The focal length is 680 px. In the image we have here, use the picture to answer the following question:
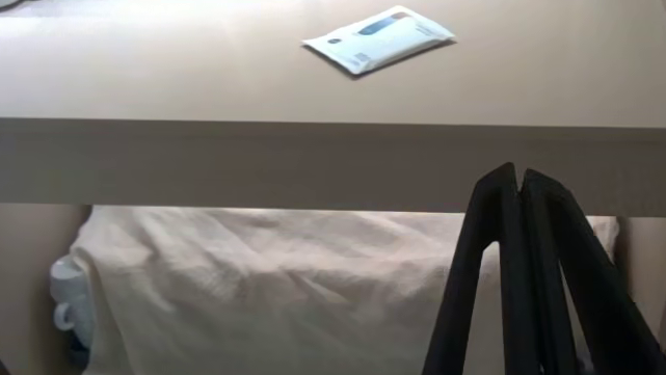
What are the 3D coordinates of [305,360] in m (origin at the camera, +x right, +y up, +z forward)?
(-0.034, -0.234, 0.923)

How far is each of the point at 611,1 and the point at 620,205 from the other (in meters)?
0.270

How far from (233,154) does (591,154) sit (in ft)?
1.022

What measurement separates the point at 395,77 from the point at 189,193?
0.719 feet

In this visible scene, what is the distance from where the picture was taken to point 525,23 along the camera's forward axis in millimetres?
696

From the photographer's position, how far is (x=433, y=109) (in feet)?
1.904

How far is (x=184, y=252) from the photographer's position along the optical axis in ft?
3.139

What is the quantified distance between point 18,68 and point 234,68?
0.215 meters

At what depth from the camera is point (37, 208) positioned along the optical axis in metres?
0.980

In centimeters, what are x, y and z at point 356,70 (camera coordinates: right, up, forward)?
(2.4, 10.9, 64.0)

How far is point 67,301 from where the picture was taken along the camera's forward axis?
96.8cm

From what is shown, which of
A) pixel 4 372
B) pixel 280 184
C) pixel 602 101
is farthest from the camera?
pixel 4 372

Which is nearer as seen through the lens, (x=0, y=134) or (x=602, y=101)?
(x=602, y=101)

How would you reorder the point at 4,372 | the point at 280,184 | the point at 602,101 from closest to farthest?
the point at 602,101 → the point at 280,184 → the point at 4,372

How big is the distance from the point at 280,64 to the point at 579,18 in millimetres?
315

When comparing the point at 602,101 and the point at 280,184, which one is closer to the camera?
the point at 602,101

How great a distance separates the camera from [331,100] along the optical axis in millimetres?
613

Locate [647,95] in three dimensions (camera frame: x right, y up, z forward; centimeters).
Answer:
(27.4, 8.3, 55.7)

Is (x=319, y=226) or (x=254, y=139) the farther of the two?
(x=319, y=226)

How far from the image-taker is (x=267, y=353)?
0.937m

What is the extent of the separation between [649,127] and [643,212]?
96mm

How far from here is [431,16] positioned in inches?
28.89

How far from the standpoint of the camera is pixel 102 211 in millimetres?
1033
